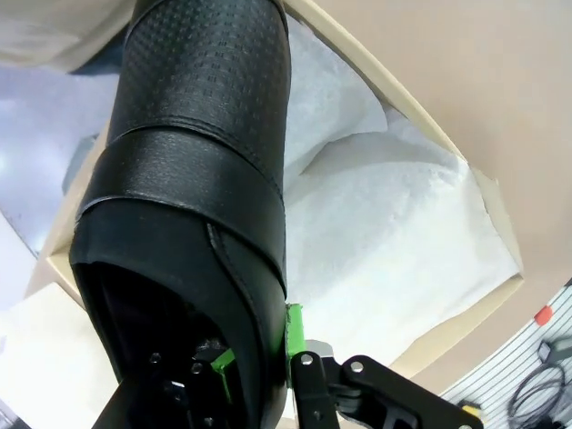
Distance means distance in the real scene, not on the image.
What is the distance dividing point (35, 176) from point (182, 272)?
1.912m

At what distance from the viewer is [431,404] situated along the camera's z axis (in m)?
0.081

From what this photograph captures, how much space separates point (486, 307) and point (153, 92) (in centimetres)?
40.5

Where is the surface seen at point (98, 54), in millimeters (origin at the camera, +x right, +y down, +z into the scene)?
(-299, -258, 428)

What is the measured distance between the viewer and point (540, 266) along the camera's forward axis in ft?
1.158

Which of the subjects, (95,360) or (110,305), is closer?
(110,305)

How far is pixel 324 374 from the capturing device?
9.3 centimetres

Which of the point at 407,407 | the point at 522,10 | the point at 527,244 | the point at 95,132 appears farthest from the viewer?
the point at 95,132

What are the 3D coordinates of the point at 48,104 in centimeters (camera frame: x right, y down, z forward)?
(-120.8, -56.6, 131.6)

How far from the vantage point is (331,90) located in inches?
9.77

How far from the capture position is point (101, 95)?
1.286 metres

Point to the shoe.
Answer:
[204,177]

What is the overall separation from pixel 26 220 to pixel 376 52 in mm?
2001

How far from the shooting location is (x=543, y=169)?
320 mm

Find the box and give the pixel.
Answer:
(402, 97)

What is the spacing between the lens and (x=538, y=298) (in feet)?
1.198

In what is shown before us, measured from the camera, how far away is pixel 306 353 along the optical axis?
101mm

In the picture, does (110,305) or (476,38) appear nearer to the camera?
(110,305)

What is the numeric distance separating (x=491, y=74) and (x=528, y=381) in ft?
2.340
